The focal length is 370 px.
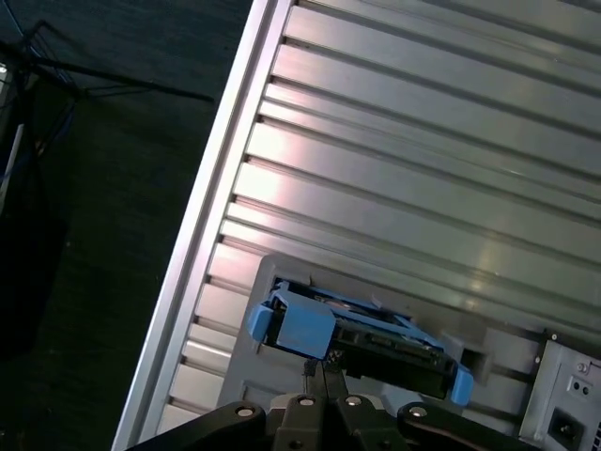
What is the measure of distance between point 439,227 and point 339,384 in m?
0.246

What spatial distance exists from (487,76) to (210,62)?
1.041m

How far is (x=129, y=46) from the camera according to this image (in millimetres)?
1202

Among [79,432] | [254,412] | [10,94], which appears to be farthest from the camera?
[79,432]

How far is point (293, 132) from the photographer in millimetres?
352

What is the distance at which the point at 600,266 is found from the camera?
347 mm

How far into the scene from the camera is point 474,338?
341mm

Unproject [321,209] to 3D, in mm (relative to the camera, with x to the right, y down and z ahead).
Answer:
(20, -18, 350)

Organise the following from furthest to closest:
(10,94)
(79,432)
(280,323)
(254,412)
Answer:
(79,432)
(10,94)
(280,323)
(254,412)

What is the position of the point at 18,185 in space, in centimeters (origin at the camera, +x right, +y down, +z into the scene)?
(-89.9, -14.0, 116.9)

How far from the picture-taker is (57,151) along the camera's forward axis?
1.192 meters

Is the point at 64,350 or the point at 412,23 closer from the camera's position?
the point at 412,23

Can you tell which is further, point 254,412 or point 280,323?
point 280,323

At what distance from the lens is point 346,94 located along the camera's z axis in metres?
0.351

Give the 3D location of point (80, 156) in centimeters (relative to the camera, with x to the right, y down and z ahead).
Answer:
(-71.3, -23.7, 119.1)

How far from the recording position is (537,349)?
0.345 metres

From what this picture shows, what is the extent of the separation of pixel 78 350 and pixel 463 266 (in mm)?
1242

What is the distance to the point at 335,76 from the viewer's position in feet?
1.153

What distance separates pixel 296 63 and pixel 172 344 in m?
0.290

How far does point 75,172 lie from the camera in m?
1.189

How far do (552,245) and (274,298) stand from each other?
0.939 feet

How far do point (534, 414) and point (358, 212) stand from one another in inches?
9.51

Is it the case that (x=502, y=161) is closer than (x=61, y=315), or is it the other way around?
(x=502, y=161)
